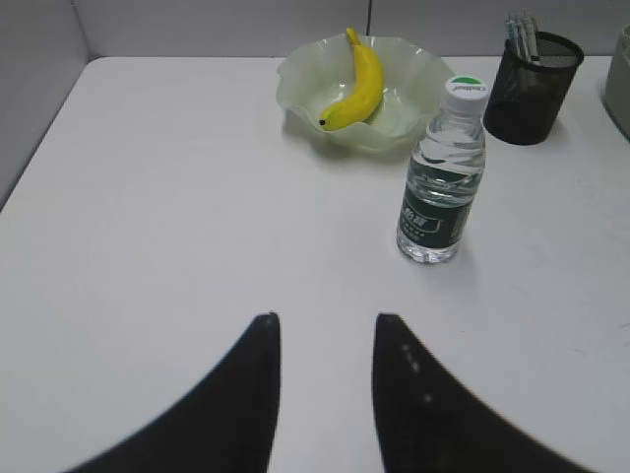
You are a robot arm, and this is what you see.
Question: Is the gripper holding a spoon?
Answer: No, it isn't.

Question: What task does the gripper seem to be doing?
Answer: Possibly reaching for something on the table

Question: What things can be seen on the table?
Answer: A bowl, a banana, a water bottle, a black pen holder

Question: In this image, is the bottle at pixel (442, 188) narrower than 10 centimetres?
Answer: Yep

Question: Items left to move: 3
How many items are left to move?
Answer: There are 3 items left to move.

